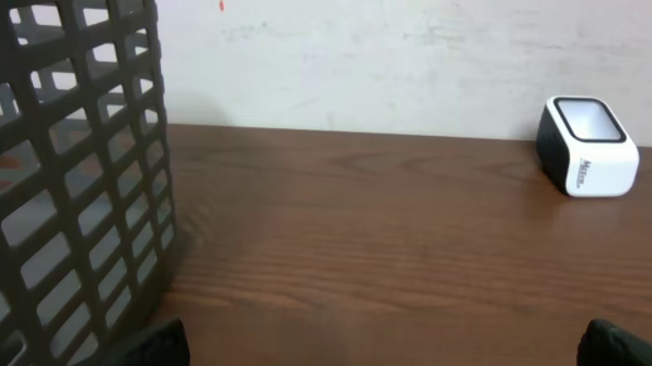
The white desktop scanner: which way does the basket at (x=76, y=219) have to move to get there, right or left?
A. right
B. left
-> A
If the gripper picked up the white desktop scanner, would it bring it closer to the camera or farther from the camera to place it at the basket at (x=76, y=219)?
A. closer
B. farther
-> A
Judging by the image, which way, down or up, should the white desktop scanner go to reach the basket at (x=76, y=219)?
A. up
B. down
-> B
